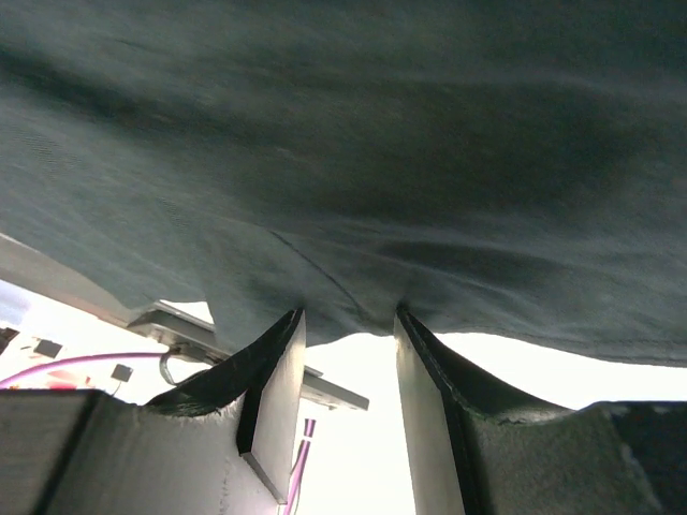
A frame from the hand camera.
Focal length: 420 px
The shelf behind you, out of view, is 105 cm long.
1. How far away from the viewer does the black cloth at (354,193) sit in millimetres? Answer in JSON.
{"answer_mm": 94}
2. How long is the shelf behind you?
The shelf behind me is 105 cm long.
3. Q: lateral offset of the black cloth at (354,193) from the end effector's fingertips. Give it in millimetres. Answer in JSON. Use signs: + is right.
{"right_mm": 2}
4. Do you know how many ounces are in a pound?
There are 16 ounces in a pound.
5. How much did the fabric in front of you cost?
I can't tell from the photo.
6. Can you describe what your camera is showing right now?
Two gripper fingers are at the bottom of the view, near a large piece of dark fabric over a bright white surface, with purple cables and some grey metal parts at the left.
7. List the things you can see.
Dark cloth, two gripper fingers, purple cables, grey metal parts, white surface
